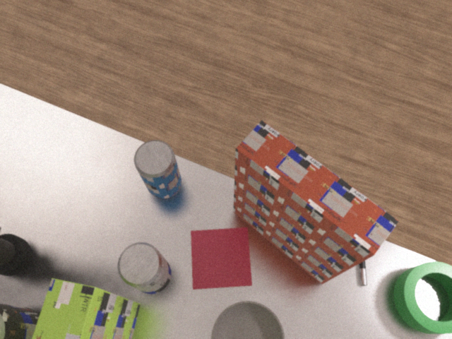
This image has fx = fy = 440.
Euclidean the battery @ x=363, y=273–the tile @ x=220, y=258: 0.246m
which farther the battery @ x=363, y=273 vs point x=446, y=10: point x=446, y=10
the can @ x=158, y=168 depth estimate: 0.700m
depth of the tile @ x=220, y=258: 0.767m
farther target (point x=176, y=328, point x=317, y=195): point x=176, y=328
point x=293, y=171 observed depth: 0.518m
